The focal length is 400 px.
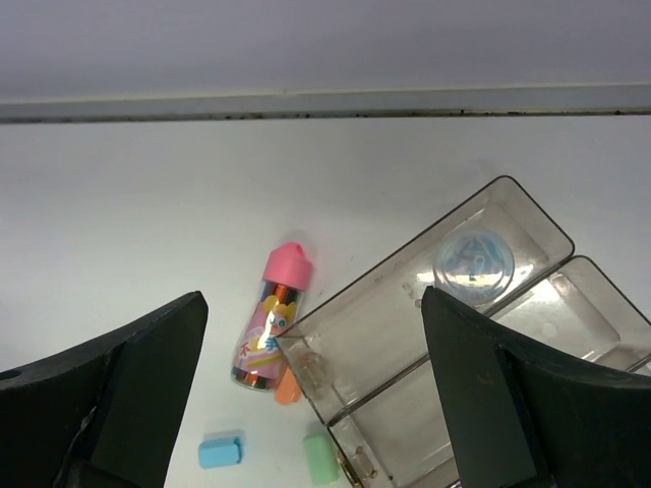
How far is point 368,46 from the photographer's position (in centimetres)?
37.3

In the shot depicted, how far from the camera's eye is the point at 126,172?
472 millimetres

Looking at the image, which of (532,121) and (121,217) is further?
(121,217)

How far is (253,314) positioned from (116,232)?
21.5cm

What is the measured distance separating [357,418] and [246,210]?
0.755ft

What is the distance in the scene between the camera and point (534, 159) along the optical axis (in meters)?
0.362

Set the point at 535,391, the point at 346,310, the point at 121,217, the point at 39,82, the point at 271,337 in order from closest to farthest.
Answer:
the point at 535,391, the point at 271,337, the point at 346,310, the point at 121,217, the point at 39,82

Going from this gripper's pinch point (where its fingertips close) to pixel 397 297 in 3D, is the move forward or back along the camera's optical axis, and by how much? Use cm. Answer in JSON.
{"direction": "forward", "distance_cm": 21.8}

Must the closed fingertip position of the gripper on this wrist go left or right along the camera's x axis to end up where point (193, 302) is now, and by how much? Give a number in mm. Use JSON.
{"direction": "left", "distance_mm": 40}

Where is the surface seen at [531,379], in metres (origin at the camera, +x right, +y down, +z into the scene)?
(0.036, 0.024, 0.071)

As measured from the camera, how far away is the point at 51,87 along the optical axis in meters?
0.523

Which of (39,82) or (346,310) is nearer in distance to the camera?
(346,310)

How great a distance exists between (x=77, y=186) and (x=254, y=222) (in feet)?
0.803

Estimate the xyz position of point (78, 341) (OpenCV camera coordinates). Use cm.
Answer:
(-27.6, 10.4, 44.1)

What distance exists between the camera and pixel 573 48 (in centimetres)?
34.1

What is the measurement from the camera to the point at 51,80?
506mm

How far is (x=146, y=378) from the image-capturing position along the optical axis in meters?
0.101

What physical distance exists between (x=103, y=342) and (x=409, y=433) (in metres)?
0.308

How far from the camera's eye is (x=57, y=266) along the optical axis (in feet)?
1.539

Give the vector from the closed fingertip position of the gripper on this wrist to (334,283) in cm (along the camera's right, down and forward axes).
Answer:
(1.1, 1.5, 23.4)

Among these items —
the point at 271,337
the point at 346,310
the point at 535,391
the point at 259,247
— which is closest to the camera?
the point at 535,391

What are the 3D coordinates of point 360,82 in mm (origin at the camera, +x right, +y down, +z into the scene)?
(35, -175, 428)

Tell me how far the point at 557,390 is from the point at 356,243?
1.066ft

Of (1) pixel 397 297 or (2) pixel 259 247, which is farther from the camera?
(2) pixel 259 247

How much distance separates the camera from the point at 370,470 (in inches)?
12.26

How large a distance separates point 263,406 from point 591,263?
0.977 feet

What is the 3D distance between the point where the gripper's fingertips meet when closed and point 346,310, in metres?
0.230
